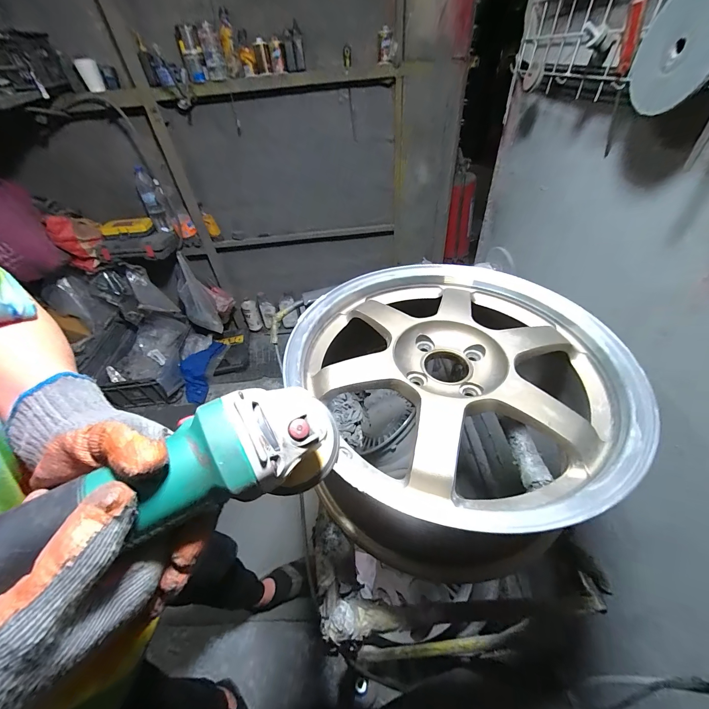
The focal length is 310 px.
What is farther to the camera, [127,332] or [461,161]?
[127,332]

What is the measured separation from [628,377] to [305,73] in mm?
1363

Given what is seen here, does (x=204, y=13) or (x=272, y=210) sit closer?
(x=204, y=13)

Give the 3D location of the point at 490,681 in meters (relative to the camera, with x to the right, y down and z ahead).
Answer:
(0.239, 0.574, 0.552)

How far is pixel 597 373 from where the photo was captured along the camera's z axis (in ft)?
1.323

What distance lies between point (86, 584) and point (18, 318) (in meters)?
0.270

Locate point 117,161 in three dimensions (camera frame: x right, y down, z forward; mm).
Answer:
(-925, -755, 1198)

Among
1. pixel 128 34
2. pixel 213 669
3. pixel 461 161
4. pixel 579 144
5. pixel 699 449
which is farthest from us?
pixel 461 161

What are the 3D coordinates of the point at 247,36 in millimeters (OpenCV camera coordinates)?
(-366, -1086, 1042)

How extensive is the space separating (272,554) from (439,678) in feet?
2.114

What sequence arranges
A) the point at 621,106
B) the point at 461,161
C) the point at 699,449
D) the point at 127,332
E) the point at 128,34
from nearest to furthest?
the point at 699,449
the point at 621,106
the point at 128,34
the point at 461,161
the point at 127,332

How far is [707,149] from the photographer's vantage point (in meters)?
0.406

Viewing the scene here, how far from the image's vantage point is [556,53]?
63.0 cm

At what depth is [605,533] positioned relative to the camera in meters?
0.606

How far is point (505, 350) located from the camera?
0.422m

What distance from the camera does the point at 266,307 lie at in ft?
5.508

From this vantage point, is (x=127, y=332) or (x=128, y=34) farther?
(x=127, y=332)

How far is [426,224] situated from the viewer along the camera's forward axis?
1453 millimetres

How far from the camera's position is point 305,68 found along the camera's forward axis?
42.81 inches

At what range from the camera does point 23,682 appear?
141mm

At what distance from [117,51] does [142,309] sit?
0.938 meters

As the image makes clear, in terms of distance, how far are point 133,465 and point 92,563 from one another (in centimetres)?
4.6

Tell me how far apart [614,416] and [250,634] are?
110.3cm
